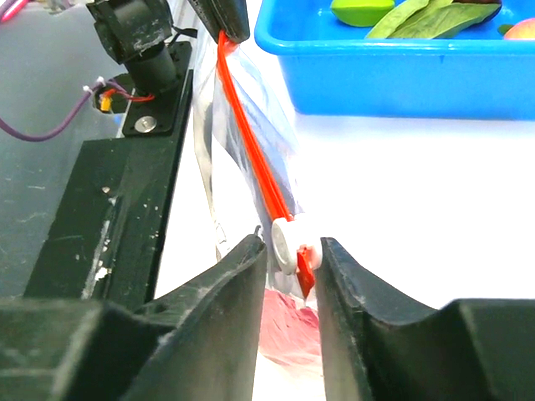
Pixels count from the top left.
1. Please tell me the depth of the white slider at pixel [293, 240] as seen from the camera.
12.5 centimetres
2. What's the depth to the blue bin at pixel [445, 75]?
36.9 centimetres
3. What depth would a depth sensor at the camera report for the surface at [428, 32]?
46.6 centimetres
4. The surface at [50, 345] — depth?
3.2 centimetres
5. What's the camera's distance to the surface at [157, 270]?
39.0 centimetres
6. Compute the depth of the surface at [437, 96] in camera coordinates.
40.3 centimetres
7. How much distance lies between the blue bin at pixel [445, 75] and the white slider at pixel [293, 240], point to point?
33.8 centimetres
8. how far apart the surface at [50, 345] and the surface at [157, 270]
37.6 centimetres
